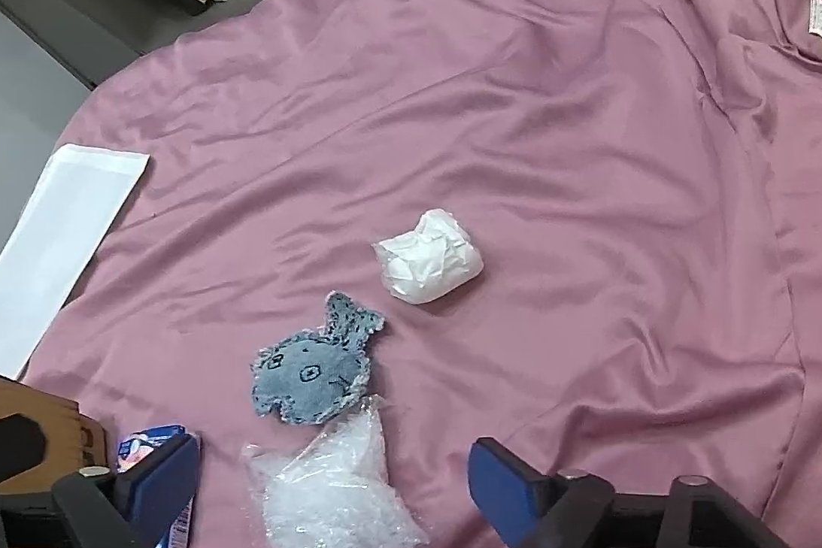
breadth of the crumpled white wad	4.3 cm
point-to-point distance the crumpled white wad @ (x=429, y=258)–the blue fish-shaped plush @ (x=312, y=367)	7.1 cm
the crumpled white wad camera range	23.9 cm
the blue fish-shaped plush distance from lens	25.2 cm
